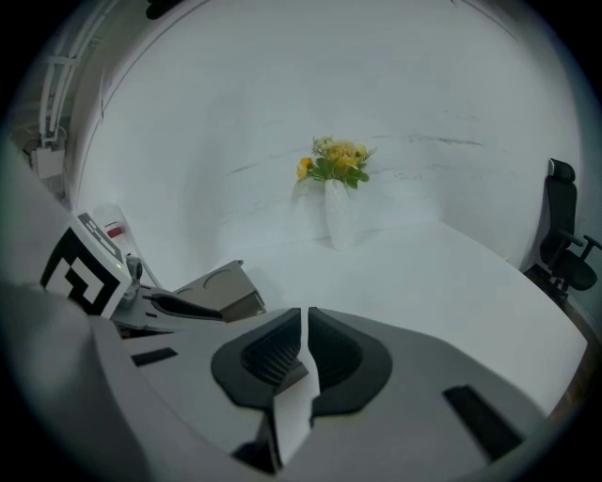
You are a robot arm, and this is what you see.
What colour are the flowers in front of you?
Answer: Mostly yellow
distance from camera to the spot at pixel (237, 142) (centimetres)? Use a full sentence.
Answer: Judging by eye, the spot at pixel (237, 142) is 39.4 cm from the camera.
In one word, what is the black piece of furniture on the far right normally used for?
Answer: Sitting
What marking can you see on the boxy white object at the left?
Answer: It has a bold black-and-white square pattern, like a fiducial marker.
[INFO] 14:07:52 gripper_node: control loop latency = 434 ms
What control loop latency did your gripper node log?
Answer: 434 ms
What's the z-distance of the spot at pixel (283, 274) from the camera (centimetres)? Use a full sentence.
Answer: The spot at pixel (283, 274) sits 37.2 cm from the camera.
